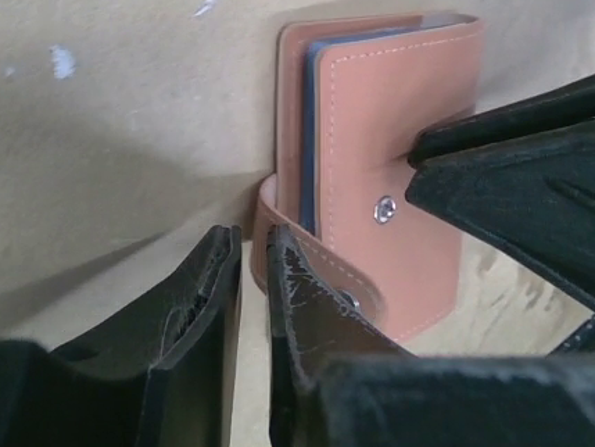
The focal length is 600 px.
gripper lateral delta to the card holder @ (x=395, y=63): Right: 40 millimetres.
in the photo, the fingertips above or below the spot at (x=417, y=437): Above.
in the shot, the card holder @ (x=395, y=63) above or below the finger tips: Above.
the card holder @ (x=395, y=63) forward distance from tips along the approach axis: 52 millimetres.
